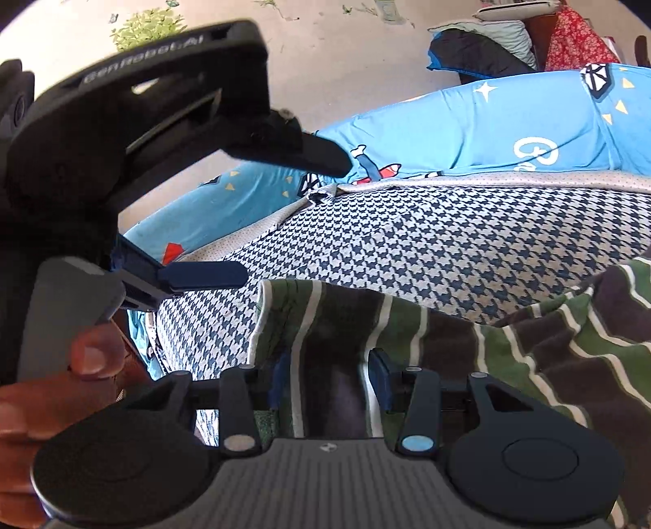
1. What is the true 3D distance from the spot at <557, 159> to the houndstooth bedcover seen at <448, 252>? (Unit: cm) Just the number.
26.6
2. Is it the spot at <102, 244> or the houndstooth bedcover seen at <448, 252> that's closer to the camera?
spot at <102, 244>
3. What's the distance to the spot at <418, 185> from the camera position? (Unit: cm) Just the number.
53.1
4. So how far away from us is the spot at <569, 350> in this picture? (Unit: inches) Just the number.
5.9
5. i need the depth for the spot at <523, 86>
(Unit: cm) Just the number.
33.1
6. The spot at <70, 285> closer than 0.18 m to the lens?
Yep
